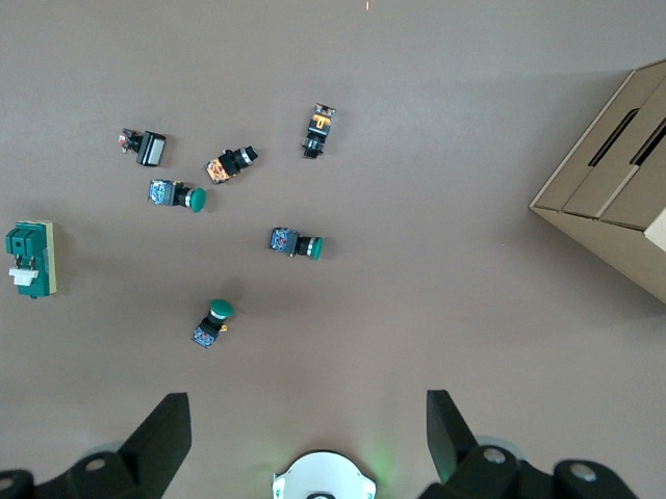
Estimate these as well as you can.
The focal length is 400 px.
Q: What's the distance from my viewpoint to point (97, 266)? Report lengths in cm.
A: Approx. 66.9 centimetres
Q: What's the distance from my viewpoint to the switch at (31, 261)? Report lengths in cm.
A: Approx. 63.0 centimetres
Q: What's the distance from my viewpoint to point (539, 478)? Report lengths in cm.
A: Approx. 10.2 centimetres
